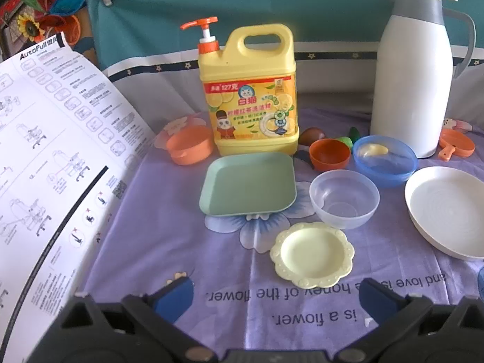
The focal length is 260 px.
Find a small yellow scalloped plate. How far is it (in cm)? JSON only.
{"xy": [313, 254], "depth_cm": 31.1}
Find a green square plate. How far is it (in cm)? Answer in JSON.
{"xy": [248, 184], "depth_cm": 41.1}
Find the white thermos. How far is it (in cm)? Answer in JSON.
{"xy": [412, 75], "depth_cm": 33.3}
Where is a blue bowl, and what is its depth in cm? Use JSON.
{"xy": [385, 160], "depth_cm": 41.8}
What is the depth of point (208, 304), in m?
0.278
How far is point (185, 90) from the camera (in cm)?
55.4
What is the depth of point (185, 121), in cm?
56.4
